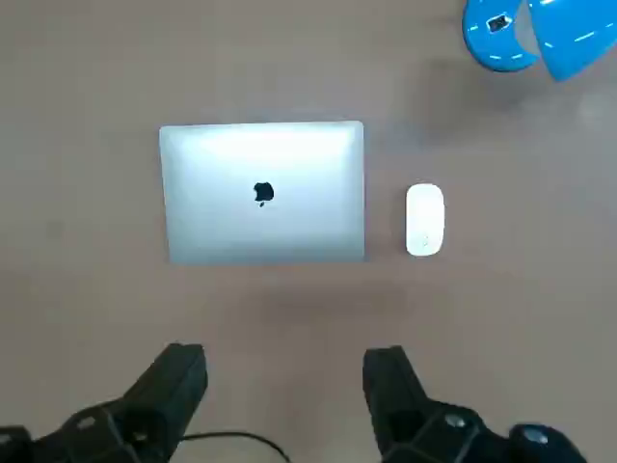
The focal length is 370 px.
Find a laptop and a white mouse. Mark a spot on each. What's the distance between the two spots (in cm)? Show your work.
Laptop: at (260, 193), depth ~ 57.0 cm
White mouse: at (425, 221), depth ~ 57.4 cm
Gap in the image plane ~ 25.7 cm
Depth gap = 57.4 - 57.0 = 0.4 cm
Distance = sqrt(gap in the image plane**2 + depth gap**2) = sqrt(25.7**2 + 0.4**2) = 25.7 cm
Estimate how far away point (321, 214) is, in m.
0.577
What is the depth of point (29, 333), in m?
0.608
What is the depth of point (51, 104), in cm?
55.2
